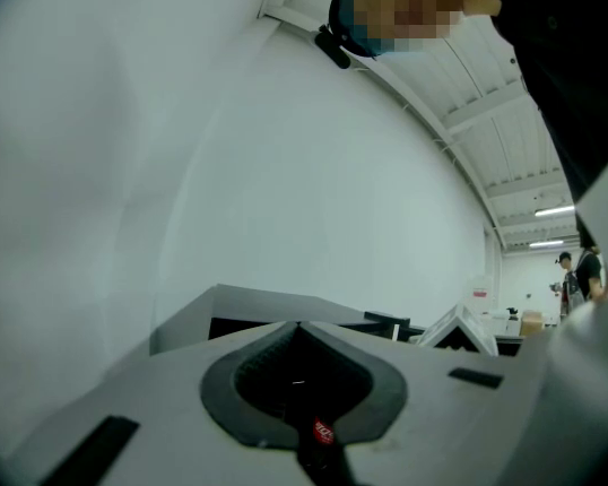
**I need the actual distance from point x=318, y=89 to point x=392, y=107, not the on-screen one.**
About 81.0 cm.

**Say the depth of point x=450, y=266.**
About 143.9 cm.

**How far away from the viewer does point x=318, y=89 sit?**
About 74.0 cm.

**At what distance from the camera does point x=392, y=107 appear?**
About 110.5 cm.

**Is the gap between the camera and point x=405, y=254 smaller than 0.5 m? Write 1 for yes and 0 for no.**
0

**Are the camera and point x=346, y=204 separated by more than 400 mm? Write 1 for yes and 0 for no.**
1

